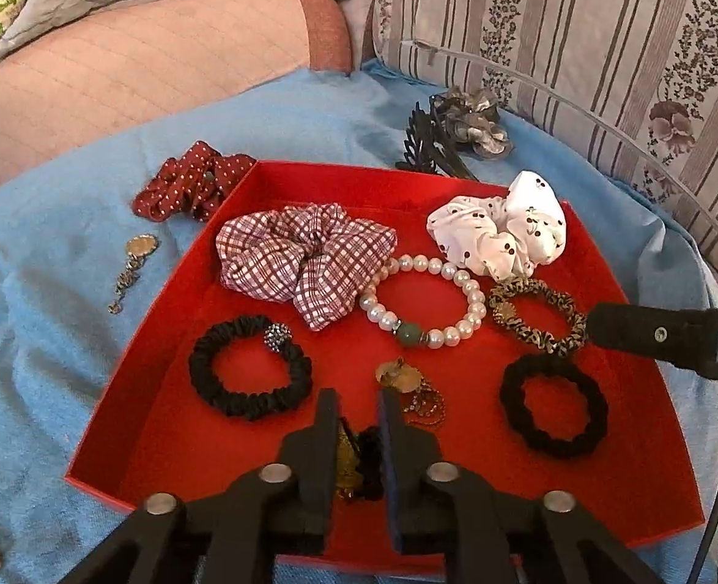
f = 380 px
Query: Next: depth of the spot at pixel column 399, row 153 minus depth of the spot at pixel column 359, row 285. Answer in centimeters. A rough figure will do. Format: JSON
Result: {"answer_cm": 17}
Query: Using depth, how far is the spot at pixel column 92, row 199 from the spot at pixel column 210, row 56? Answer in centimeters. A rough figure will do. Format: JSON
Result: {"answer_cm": 32}
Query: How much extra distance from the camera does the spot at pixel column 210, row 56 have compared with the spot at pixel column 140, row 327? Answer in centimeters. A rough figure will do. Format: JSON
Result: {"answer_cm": 31}
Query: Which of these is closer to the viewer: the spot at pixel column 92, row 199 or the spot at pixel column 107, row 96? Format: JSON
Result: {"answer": "spot at pixel column 92, row 199"}
